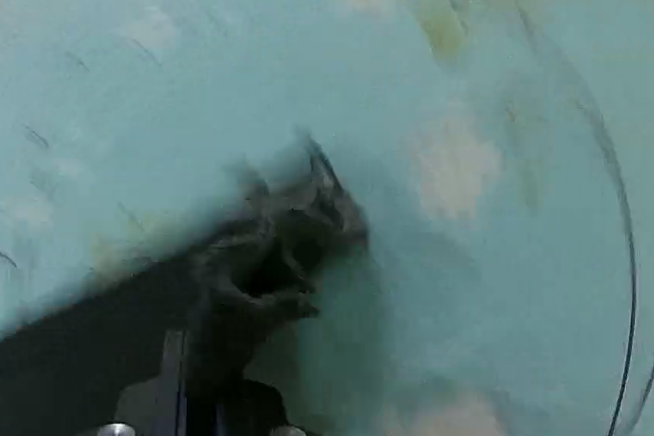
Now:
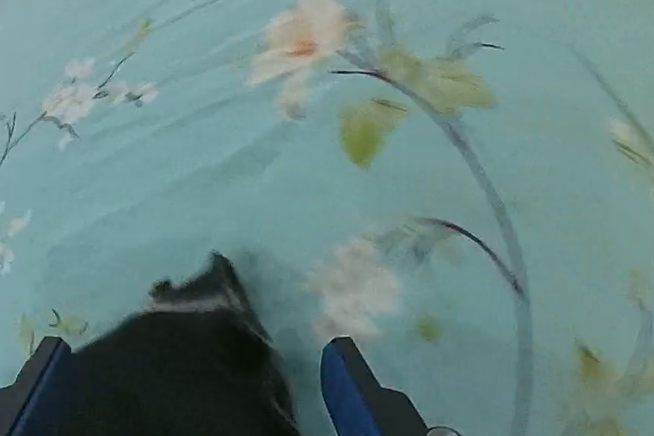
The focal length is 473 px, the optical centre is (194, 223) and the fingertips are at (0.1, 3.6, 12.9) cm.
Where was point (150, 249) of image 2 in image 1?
[239, 149]
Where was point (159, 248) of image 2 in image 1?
[249, 147]
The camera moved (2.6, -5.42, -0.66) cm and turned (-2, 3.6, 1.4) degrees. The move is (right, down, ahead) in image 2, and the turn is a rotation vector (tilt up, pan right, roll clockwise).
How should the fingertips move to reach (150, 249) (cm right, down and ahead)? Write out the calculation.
Same point in image 1: (239, 149)
Lens distortion: small
With the camera's turn undone = (239, 149) rotated by (2, -3.6, -1.4) degrees = (207, 132)
Disparity in y = 132 − 249 = -117 px
Pixels from centre = 132 − 223 = -91 px
Depth = (focal length × move down − pixels from centre × move ahead) / disparity = (473 × (-5.42) − (-91) × (-0.66)) / (-117) = (-2563.66 − 60.06) / (-117) = -2623.72 / (-117) = 22.4 cm
Right of the camera = (x − centre x) × depth / focal length = (150 − 194) × 22.4 / 473 = -2.1 cm
Down from the camera = (y − centre y) × depth / focal length = (249 − 223) × 22.4 / 473 = 1.2 cm
From the fingertips = (right, down, depth) − fingertips = (-2.1, 1.2, 22.4) − (0.1, 3.6, 12.9) = (-2.2, -2.4, 9.5) cm
Would closing now pinch that exact spot? no
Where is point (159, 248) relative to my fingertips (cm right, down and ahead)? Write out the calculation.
Same point in image 1: (249, 147)
Lens distortion: small
With the camera's turn undone = (249, 147) rotated by (2, -3.6, -1.4) degrees = (217, 129)
Disparity in y = 129 − 248 = -119 px
Pixels from centre = 129 − 223 = -94 px
Depth = (focal length × move down − pixels from centre × move ahead) / disparity = (473 × (-5.42) − (-94) × (-0.66)) / (-119) = (-2563.66 − 62.04) / (-119) = -2625.7 / (-119) = 22.1 cm
Right of the camera = (x − centre x) × depth / focal length = (159 − 194) × 22.1 / 473 = -1.6 cm
Down from the camera = (y − centre y) × depth / focal length = (248 − 223) × 22.1 / 473 = 1.2 cm
From the fingertips = (right, down, depth) − fingertips = (-1.6, 1.2, 22.1) − (0.1, 3.6, 12.9) = (-1.7, -2.4, 9.2) cm
Would closing now pinch that exact spot? no
